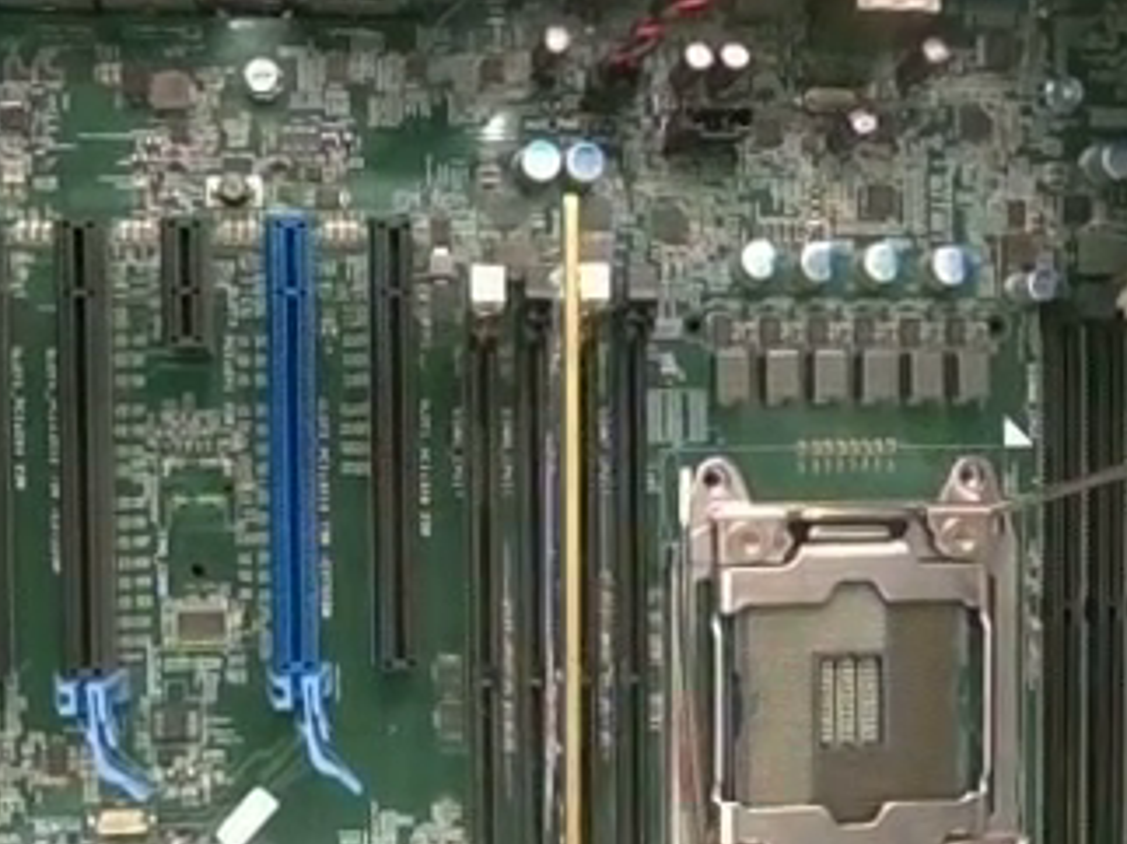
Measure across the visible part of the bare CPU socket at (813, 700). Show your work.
Actual size ≈ 7.7 cm
Edge pixels: (673, 700), (1020, 700)
Size in the image = 1020 − 673 = 347 px
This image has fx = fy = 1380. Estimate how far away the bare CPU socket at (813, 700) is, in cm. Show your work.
Depth = focal length × actual size / size in the image = 1380 × 7.7 / 347 = 30.6 cm
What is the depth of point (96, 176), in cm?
27.5
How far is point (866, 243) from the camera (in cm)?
29.2
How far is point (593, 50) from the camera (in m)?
0.284
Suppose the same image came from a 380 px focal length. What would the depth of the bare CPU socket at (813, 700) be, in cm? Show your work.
Depth = focal length × actual size / size in the image = 380 × 7.7 / 347 = 8.4 cm
